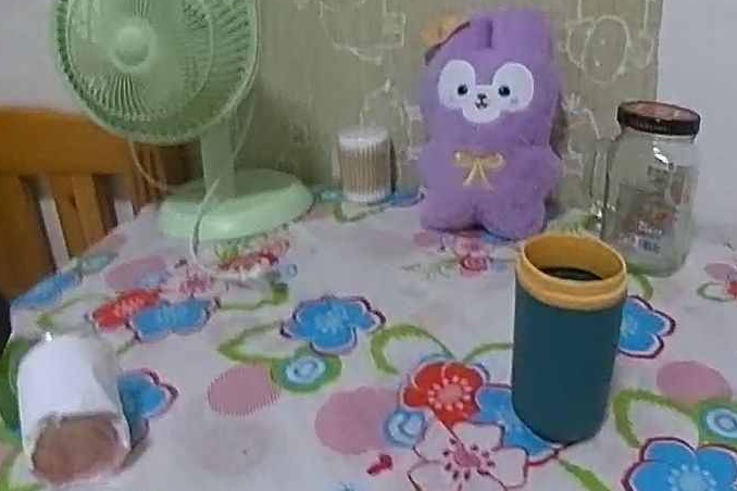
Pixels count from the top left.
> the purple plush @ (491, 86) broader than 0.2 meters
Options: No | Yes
No
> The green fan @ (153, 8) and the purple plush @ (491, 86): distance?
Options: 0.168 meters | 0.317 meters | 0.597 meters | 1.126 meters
0.317 meters
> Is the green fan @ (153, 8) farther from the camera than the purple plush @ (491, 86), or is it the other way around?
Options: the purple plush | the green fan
the purple plush
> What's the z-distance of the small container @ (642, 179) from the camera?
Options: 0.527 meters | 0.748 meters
0.527 meters
